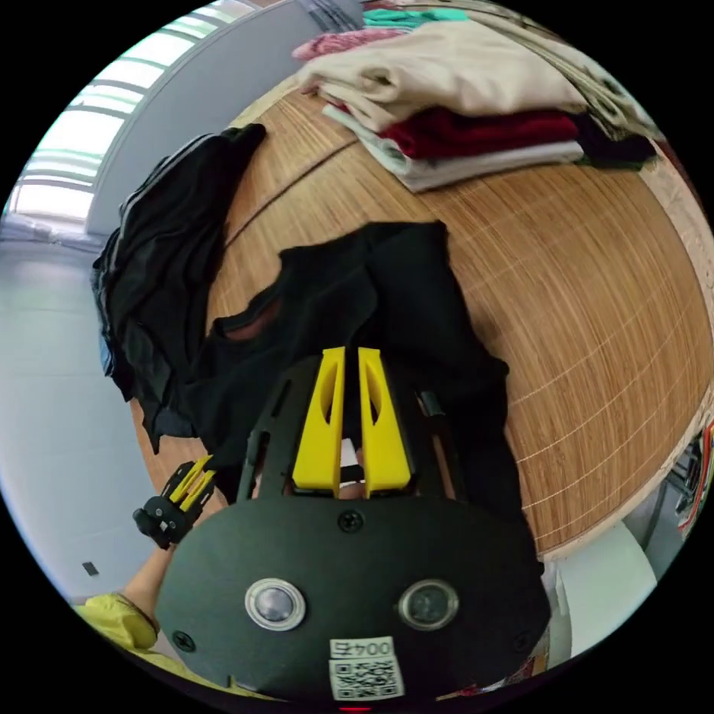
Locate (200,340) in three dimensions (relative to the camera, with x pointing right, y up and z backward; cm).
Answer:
(-29.8, 3.3, -33.7)

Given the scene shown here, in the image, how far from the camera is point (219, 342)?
297 millimetres

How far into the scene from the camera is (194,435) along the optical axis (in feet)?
1.14

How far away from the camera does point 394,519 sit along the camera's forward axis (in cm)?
4.4

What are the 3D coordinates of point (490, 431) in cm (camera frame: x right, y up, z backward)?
(11.7, -6.5, -15.8)

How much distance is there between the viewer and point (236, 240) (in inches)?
12.21

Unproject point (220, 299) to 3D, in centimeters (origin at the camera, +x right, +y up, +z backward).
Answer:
(-24.4, 10.3, -32.3)

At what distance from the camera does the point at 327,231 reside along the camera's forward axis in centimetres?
23.7

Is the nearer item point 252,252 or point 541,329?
point 541,329

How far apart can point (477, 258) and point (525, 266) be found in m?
0.05

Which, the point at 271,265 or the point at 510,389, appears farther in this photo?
the point at 271,265

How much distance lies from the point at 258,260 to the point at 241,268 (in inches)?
1.63

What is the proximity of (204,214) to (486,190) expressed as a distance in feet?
1.51

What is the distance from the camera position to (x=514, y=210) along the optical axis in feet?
0.51

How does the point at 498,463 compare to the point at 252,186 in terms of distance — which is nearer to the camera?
the point at 498,463

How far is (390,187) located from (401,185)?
0.01m

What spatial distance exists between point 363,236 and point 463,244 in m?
0.10

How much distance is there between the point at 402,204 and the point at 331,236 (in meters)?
0.09

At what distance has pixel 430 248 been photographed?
16.3 cm

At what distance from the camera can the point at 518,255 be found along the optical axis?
0.16m

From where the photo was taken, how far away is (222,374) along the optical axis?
29.4cm
